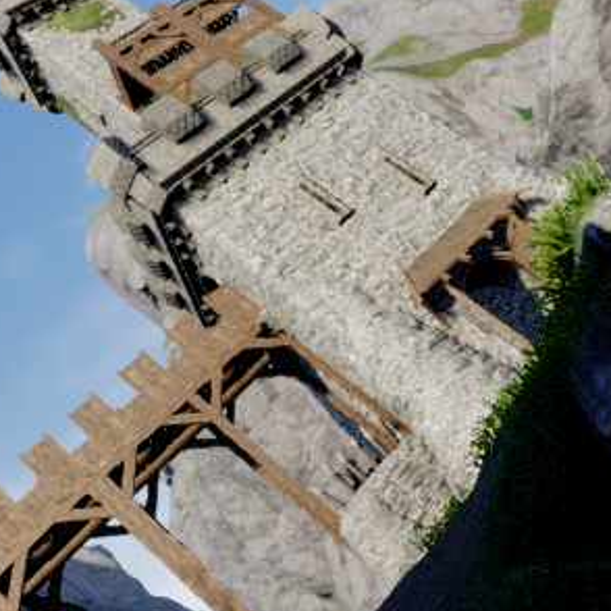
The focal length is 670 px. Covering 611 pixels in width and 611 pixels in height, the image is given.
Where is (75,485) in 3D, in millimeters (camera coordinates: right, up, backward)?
(-7208, -5839, -23306)

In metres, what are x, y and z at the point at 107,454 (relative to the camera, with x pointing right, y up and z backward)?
(-6.38, -4.95, -23.73)

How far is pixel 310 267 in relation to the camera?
23.1 meters

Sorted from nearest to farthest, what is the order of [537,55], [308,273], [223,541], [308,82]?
[308,273]
[308,82]
[537,55]
[223,541]

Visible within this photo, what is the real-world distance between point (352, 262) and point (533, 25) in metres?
44.6

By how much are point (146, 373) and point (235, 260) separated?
5.20 metres

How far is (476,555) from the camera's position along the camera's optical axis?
8233 mm

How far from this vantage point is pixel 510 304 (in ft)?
92.1

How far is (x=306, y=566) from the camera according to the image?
58843mm

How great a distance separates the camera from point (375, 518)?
2105 centimetres

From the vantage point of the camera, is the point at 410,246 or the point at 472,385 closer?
the point at 472,385

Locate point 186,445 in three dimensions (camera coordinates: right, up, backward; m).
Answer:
(-4.34, -5.33, -26.49)

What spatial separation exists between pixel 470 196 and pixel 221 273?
9.87 meters

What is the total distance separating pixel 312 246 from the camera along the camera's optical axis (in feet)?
77.1

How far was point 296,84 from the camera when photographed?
26718 mm

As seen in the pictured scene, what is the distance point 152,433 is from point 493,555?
1809cm

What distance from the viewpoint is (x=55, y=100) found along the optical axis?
38.2 meters

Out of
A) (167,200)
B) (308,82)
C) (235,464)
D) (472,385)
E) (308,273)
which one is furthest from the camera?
(235,464)

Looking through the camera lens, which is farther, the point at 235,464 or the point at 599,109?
the point at 235,464

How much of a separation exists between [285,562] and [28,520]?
136 ft

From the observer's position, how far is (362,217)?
24.0 metres

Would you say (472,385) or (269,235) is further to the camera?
(269,235)

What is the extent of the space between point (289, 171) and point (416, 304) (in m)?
7.39
